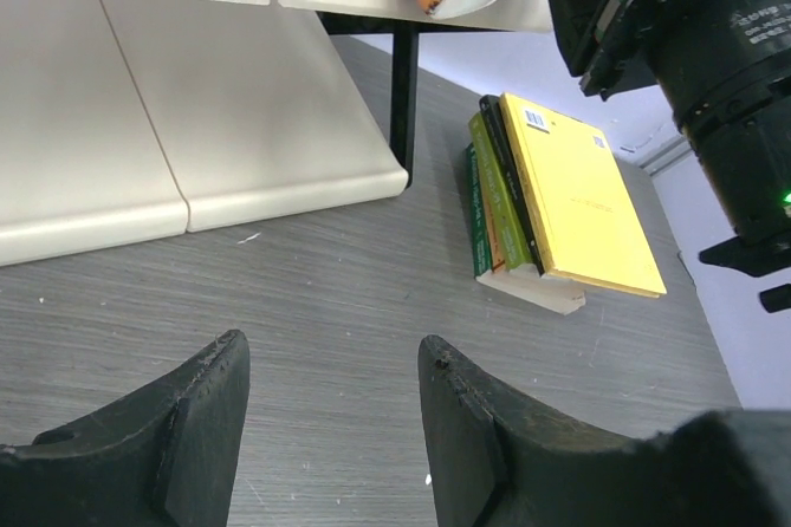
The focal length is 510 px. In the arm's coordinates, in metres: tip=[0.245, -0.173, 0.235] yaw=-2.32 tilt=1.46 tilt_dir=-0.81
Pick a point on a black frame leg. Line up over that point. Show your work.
Black frame leg: pixel (404, 28)
Spot straight below the gripper: (165, 485)
Error right in the image ≈ 0.119 m
Error up in the image ≈ 0.392 m
Image right, in the arm's axes = (cos(yaw), sin(yaw)) = (cos(-2.32), sin(-2.32)) = (-0.681, -0.732)
Image up, in the arm's axes = (-sin(yaw), cos(yaw)) = (0.732, -0.681)
Move = error right * image right + error up * image up = 0.119 * (-0.681, -0.732) + 0.392 * (0.732, -0.681) = (0.206, -0.354) m
New position = tip + move = (0.245, -0.173) + (0.206, -0.354) = (0.451, -0.527) m
Length of the move = sqrt(0.206^2 + (-0.354)^2) = 0.410 m
Lined up before moving (within 0.02 m)? 0.410 >= 0.02, so no
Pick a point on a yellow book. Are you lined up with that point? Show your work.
Yellow book: pixel (592, 245)
Spot straight below the gripper: (165, 485)
Error right in the image ≈ 0.327 m
Error up in the image ≈ 0.224 m
Image right, in the arm's axes = (cos(yaw), sin(yaw)) = (cos(-2.32), sin(-2.32)) = (-0.681, -0.732)
Image up, in the arm's axes = (-sin(yaw), cos(yaw)) = (0.732, -0.681)
Move = error right * image right + error up * image up = 0.327 * (-0.681, -0.732) + 0.224 * (0.732, -0.681) = (-0.059, -0.392) m
New position = tip + move = (0.245, -0.173) + (-0.059, -0.392) = (0.186, -0.565) m
Length of the move = sqrt((-0.059)^2 + (-0.392)^2) = 0.396 m
Lined up (within 0.02 m)? 0.396 >= 0.02, so no
